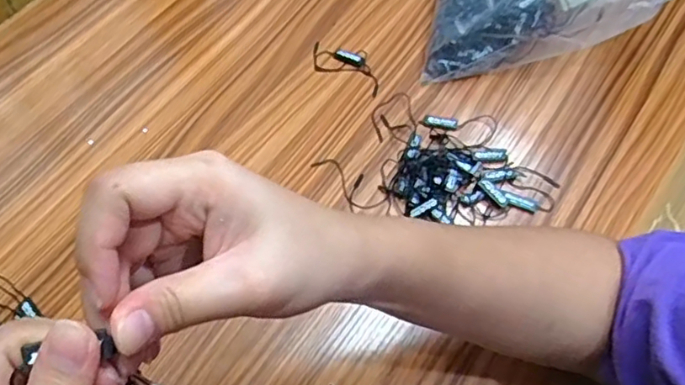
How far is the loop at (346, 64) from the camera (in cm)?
54.4
